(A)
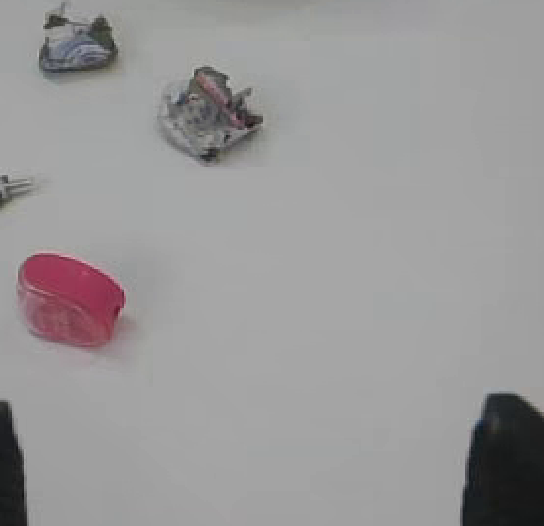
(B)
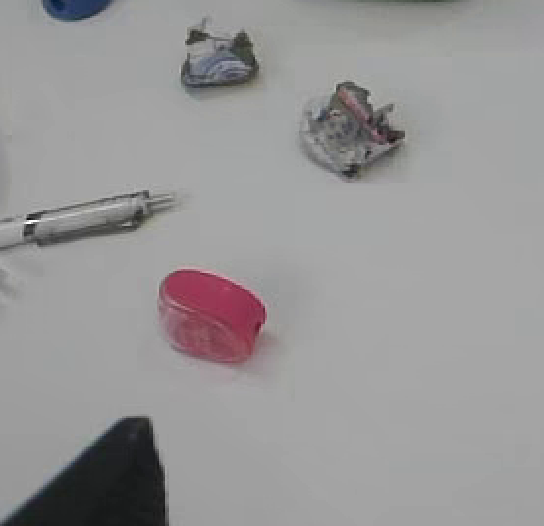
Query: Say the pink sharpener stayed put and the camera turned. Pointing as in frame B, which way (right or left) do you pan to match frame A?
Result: right
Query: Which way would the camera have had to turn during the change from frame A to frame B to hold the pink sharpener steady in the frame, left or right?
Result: right
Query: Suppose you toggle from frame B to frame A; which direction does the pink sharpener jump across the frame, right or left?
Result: left
